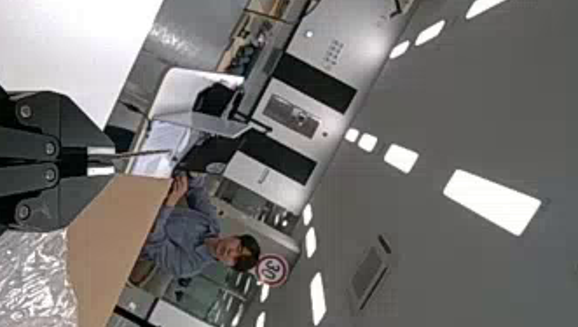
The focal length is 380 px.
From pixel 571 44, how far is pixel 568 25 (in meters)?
0.305

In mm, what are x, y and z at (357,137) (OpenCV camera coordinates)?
(1581, -619, 8994)

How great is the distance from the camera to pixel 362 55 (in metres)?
10.039

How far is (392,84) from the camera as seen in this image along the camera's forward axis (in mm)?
8277

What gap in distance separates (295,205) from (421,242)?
7.197 metres

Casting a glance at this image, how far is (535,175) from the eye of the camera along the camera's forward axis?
2664mm

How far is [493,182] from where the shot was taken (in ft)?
9.872

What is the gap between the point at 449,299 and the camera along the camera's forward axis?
2850 millimetres

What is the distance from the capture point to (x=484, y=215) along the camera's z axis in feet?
9.503

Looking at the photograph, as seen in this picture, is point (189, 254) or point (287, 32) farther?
point (287, 32)

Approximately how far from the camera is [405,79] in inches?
288.01

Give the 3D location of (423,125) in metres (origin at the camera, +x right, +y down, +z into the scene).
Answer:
(1.822, -0.527, 5.261)

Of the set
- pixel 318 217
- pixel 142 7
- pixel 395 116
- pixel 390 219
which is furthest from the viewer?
pixel 318 217

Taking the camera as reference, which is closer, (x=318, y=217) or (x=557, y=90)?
(x=557, y=90)

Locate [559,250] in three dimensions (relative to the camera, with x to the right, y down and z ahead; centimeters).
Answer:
(149.1, 48.3, 216.8)

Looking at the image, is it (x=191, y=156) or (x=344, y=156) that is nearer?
(x=191, y=156)

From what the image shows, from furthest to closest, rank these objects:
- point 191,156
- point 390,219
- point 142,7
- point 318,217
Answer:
point 318,217, point 390,219, point 191,156, point 142,7

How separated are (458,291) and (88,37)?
298.8cm

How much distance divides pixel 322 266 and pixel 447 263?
11.074 feet

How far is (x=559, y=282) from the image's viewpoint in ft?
6.783

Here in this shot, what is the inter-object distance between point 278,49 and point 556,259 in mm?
8981

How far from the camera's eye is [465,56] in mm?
5064

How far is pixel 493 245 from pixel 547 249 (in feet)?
1.493
